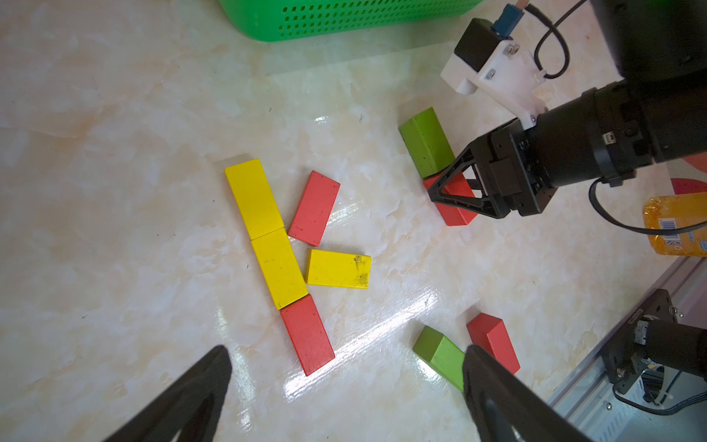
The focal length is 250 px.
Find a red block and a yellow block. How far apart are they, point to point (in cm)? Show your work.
Red block: pixel (300, 315), depth ≈ 21.5 cm
Yellow block: pixel (249, 185), depth ≈ 21.0 cm
Offset across the image ≈ 11.4 cm
Depth offset = 21.5 - 21.0 = 0.5 cm
Total distance = √(offset across the image² + depth offset²) = √(11.4² + 0.5²) = 11.4 cm
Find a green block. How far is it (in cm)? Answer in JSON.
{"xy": [421, 131], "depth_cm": 25.6}
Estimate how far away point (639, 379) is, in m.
0.395
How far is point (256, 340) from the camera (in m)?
0.215
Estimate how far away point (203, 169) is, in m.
0.212
